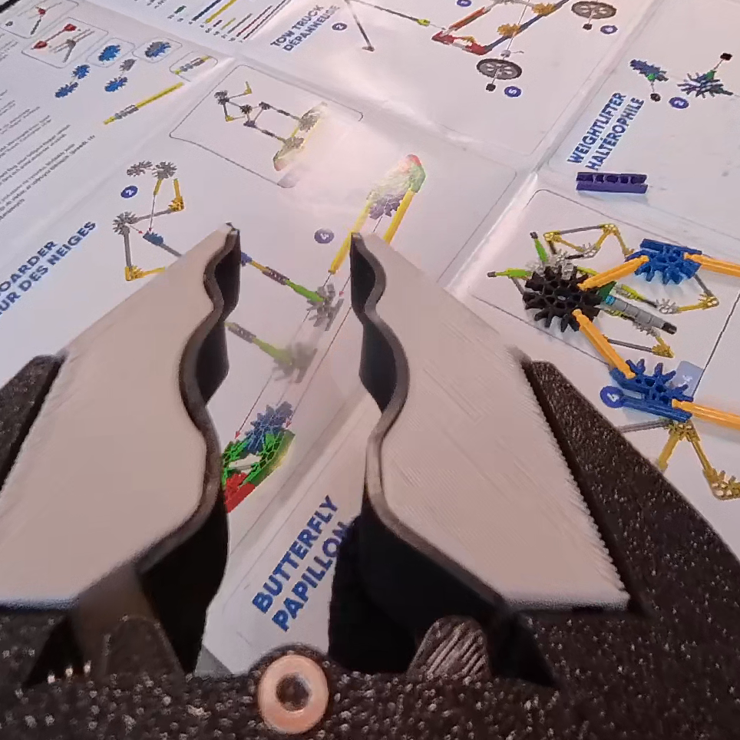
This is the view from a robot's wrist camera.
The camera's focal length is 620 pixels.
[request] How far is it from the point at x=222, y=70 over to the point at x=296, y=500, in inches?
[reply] approx. 7.8 in
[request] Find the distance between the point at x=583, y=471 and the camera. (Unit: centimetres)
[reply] approx. 8.3 cm
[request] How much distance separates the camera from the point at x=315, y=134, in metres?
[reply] approx. 0.241 m
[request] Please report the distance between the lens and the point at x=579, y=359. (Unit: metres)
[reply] approx. 0.193 m
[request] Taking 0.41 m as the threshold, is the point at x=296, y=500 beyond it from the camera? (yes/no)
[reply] no
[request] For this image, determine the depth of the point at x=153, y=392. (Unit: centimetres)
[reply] approx. 8.7 cm
